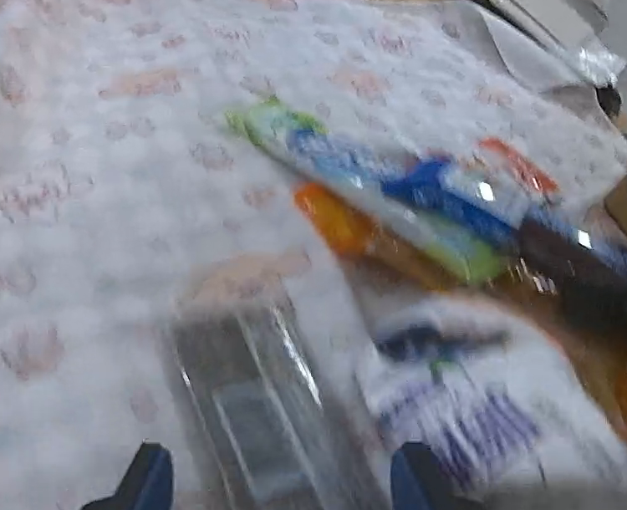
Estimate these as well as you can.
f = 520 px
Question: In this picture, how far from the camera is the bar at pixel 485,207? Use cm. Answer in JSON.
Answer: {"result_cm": 17.3}

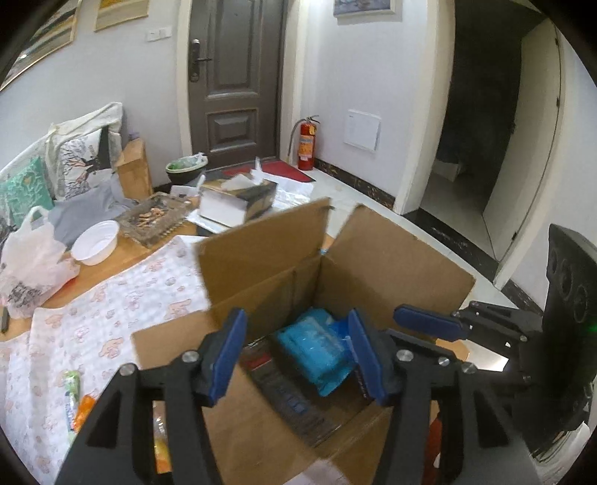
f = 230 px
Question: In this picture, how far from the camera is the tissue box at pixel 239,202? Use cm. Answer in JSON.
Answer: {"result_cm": 37.2}

